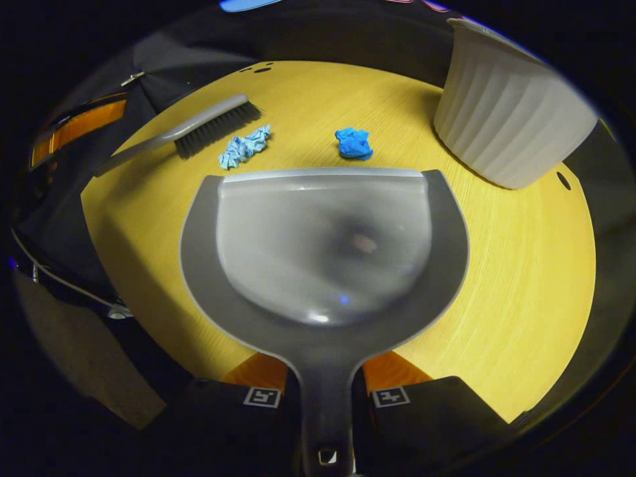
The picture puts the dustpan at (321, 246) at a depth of 6.4 inches.
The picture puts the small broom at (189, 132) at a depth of 8.8 inches.
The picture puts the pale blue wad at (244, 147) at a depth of 8.7 inches.
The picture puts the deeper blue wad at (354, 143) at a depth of 7.9 inches.
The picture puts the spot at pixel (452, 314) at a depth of 6.1 inches.
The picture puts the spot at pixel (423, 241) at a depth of 6.1 inches.
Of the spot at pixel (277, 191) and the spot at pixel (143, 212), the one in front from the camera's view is the spot at pixel (277, 191).
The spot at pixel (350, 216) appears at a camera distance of 6.5 inches.
